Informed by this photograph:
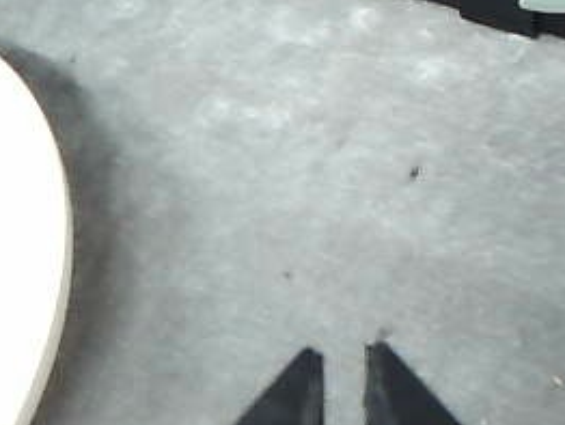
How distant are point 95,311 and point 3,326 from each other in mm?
25

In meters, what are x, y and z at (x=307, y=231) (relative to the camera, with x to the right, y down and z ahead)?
(0.007, 0.005, 0.259)

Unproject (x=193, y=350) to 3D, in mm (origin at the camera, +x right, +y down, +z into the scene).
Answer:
(-23, 35, 256)

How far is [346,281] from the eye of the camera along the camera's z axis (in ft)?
0.819

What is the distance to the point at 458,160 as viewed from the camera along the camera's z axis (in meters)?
0.253

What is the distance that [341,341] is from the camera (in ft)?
0.799

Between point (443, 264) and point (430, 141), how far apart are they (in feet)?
0.117

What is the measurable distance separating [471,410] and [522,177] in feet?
0.198

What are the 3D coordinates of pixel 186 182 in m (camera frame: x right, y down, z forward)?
(-0.027, -0.009, 0.279)

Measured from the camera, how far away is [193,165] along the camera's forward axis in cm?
28.1

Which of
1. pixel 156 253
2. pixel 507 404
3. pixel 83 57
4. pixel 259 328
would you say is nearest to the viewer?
pixel 507 404

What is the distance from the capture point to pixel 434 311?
0.783 feet

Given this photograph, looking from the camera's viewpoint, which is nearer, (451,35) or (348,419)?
(348,419)

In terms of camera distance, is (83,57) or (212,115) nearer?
(212,115)

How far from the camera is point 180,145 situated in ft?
0.936

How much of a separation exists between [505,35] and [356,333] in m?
0.092

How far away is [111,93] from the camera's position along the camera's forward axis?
30.2cm

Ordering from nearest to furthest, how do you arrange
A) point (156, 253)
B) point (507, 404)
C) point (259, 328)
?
1. point (507, 404)
2. point (259, 328)
3. point (156, 253)

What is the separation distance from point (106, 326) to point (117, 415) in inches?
0.97

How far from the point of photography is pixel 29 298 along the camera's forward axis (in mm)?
263

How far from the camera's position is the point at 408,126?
0.860 feet
